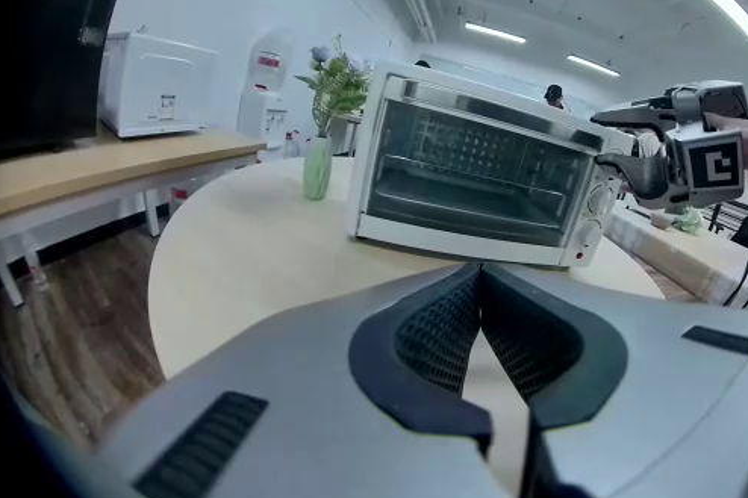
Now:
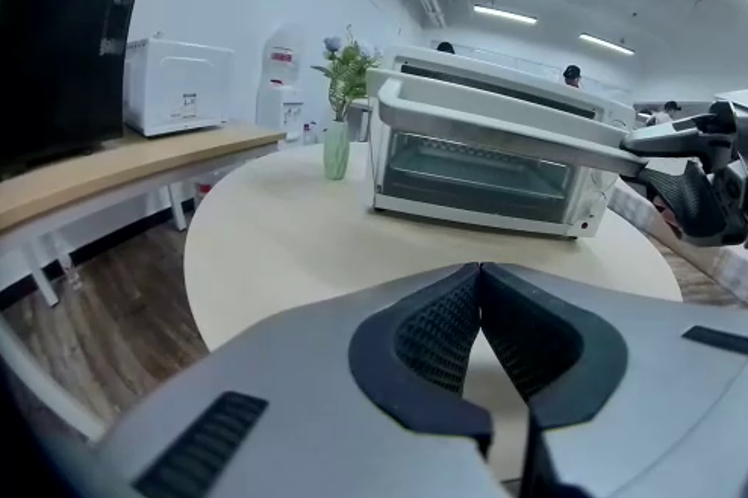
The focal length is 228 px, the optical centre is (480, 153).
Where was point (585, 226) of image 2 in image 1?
[579, 256]
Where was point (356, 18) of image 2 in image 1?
[347, 28]
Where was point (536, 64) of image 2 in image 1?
[524, 83]
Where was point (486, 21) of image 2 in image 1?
[477, 39]
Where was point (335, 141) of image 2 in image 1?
[317, 158]
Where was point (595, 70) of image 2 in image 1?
[582, 90]
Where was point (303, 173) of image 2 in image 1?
[282, 190]
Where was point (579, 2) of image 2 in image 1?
[568, 23]
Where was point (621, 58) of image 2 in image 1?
[607, 79]
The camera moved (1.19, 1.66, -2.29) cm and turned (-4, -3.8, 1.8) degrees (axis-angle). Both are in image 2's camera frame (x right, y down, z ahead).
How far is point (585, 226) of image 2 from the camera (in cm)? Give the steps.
Same point in image 1: (579, 256)
Lens distortion: too large to triangulate
Estimated depth ≈ 39.7 cm
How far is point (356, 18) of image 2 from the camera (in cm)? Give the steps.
Same point in image 1: (347, 28)
Lens distortion: too large to triangulate
Estimated depth ≈ 268.7 cm
